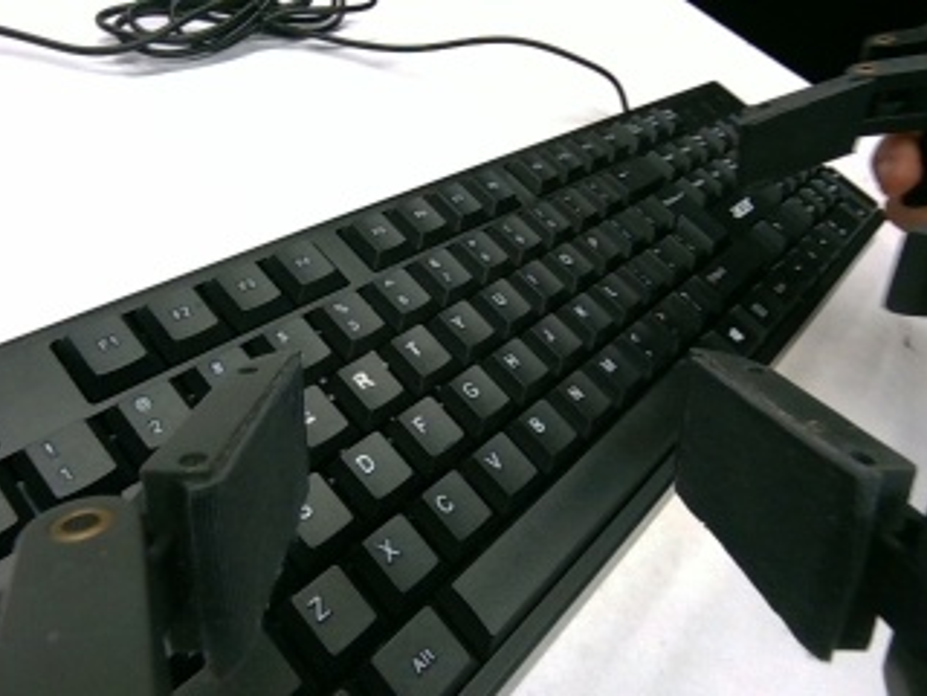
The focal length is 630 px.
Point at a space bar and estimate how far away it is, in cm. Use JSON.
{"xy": [499, 587], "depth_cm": 14.4}
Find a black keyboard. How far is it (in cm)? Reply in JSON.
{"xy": [491, 305], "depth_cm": 19.5}
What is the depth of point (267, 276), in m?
0.178
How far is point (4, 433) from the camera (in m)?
0.130
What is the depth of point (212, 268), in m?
0.172
